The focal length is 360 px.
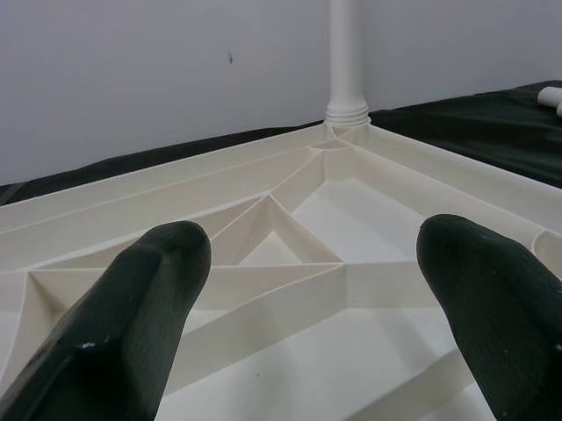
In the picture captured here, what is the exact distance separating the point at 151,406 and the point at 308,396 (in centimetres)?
10.5

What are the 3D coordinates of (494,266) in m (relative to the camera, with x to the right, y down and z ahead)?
(0.042, 0.011, 0.071)

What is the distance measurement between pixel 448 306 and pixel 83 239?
277 mm

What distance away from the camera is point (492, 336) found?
72 mm

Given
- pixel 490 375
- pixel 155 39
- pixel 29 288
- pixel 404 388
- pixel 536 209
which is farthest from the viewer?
pixel 155 39

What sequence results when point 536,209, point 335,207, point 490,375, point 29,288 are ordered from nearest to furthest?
point 490,375 < point 29,288 < point 536,209 < point 335,207

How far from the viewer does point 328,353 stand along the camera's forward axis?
0.181 m

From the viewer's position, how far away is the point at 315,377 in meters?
0.168

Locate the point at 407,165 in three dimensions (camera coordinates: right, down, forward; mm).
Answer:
(118, -46, 346)

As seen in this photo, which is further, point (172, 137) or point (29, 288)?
point (172, 137)

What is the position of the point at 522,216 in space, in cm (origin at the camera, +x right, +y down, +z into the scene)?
(16.8, 0.3, 25.3)

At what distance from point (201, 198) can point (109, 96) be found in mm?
226

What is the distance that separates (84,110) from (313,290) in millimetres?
388

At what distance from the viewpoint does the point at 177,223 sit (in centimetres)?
9.6

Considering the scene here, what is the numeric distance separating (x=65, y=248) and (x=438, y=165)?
0.318 metres

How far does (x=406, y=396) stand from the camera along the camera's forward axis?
138mm

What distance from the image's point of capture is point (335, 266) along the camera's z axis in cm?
20.1

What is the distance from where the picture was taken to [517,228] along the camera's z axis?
0.760ft

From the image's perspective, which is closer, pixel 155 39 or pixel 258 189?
pixel 258 189

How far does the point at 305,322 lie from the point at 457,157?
7.93 inches

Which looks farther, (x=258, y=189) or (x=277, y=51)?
(x=277, y=51)

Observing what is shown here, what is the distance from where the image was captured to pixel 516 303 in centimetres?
6.4

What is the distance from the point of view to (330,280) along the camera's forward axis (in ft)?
0.665
